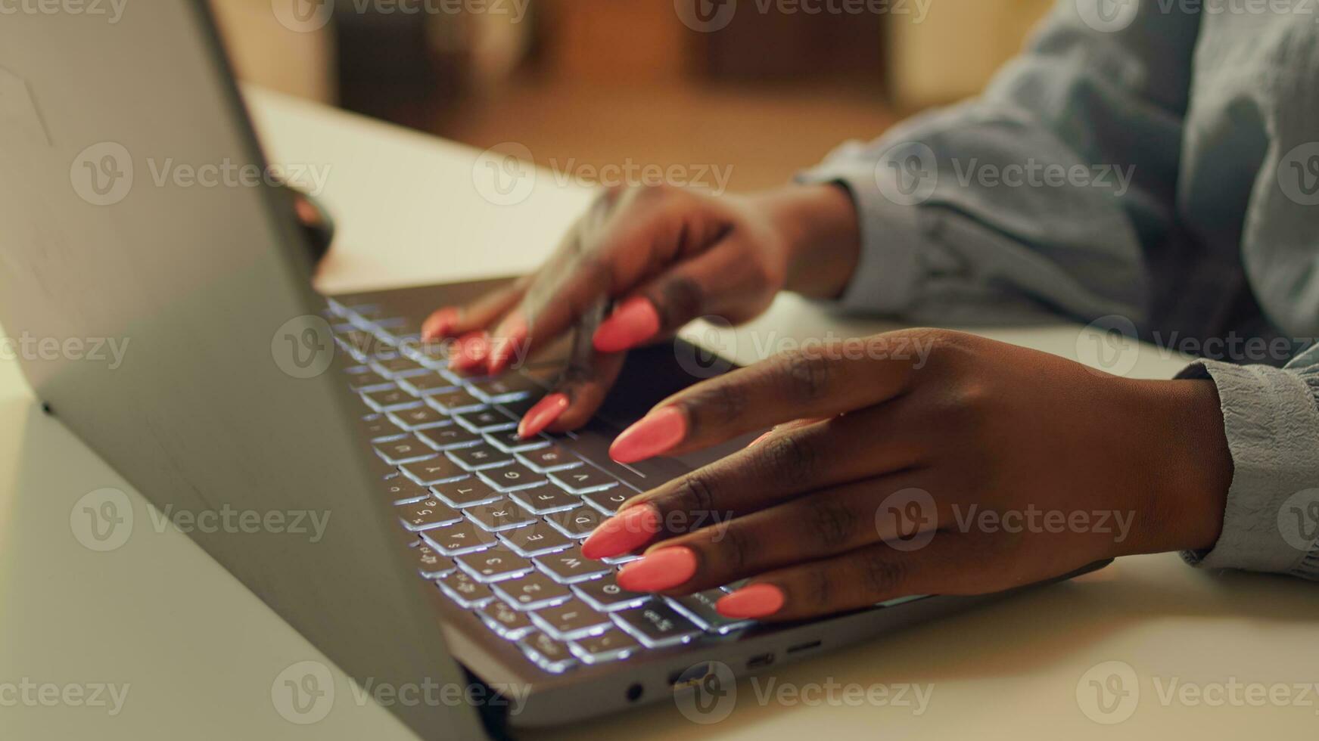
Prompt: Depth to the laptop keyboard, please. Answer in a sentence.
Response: It's roughly 80.5 cm from the lens.

